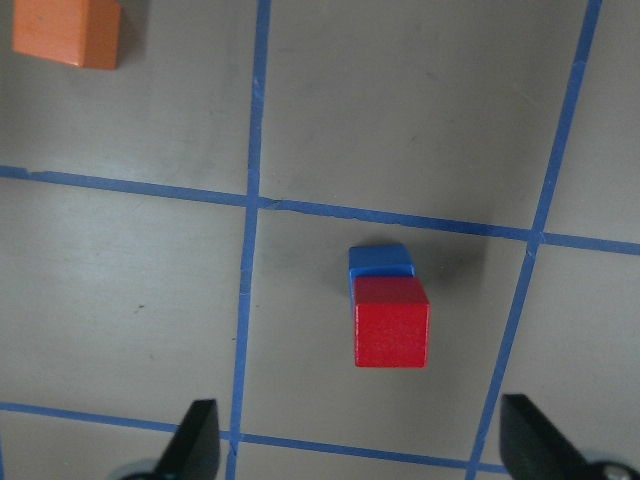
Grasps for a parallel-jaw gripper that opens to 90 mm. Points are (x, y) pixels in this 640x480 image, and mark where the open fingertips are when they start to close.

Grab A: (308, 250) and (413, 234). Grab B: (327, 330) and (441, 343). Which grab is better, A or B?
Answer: B

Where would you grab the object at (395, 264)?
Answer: [[336, 311], [436, 309]]

